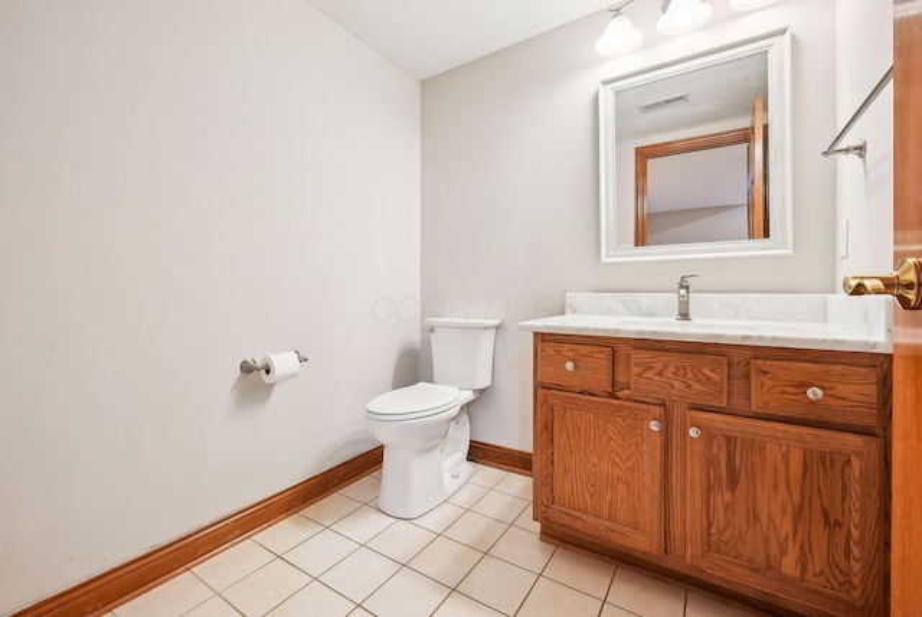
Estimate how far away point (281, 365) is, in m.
1.58
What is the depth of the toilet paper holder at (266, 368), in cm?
156.8
